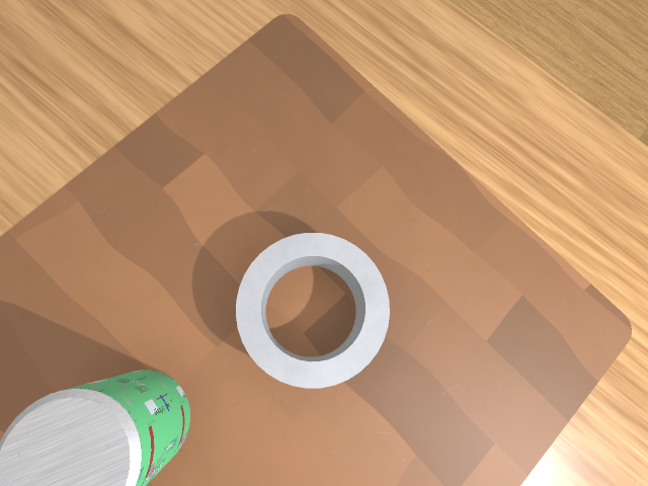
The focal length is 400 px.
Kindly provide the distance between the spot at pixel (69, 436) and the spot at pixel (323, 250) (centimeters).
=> 19
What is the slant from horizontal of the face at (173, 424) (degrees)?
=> 90
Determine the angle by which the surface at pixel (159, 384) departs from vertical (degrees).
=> 0
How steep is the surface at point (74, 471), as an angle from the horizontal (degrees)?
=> 0
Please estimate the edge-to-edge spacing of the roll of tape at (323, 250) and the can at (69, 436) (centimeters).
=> 6
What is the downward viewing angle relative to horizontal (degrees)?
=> 77
